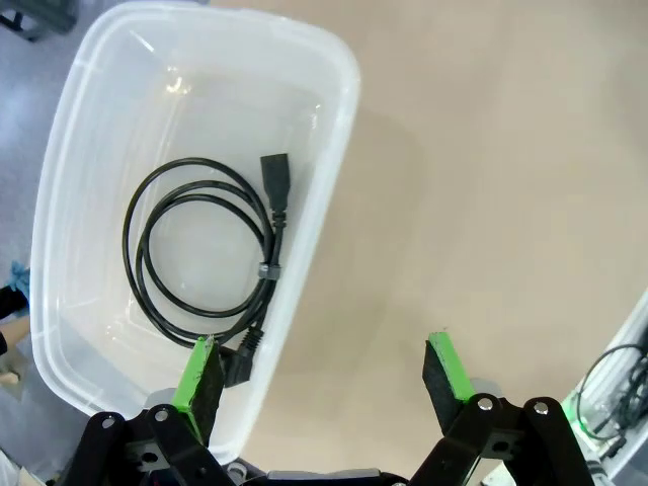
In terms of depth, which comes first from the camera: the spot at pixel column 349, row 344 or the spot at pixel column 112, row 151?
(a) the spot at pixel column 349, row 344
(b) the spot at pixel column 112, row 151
(b) the spot at pixel column 112, row 151
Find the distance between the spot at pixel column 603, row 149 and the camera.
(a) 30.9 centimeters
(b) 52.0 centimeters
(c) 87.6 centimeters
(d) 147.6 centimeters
(a) 30.9 centimeters
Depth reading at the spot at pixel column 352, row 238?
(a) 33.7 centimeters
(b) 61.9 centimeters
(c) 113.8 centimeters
(a) 33.7 centimeters
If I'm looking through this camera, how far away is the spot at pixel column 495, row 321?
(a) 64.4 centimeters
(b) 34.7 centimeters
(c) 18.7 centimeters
(b) 34.7 centimeters
